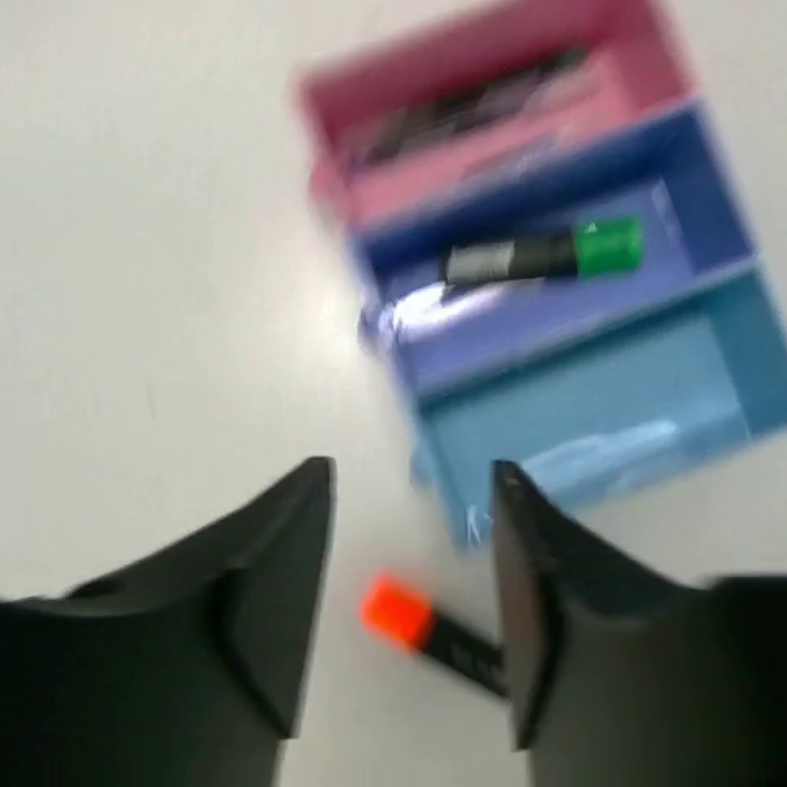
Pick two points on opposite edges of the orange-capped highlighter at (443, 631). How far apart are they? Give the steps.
Physical size ≈ 2.4 cm
Edge pixels: (429, 658), (451, 617)
Apparent size = √((451 − 429)² + (658 − 617)²) = 47 px
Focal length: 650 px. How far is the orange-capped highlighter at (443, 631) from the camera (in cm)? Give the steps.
Distance = focal length × physical size / apparent size = 650 × 2.4 / 47 = 33.2 cm
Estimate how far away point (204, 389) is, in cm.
35.2
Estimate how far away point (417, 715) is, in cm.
35.0
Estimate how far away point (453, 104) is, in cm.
34.1
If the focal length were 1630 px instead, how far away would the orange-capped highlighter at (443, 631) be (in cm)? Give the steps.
Distance = focal length × physical size / apparent size = 1630 × 2.4 / 47 = 83.2 cm
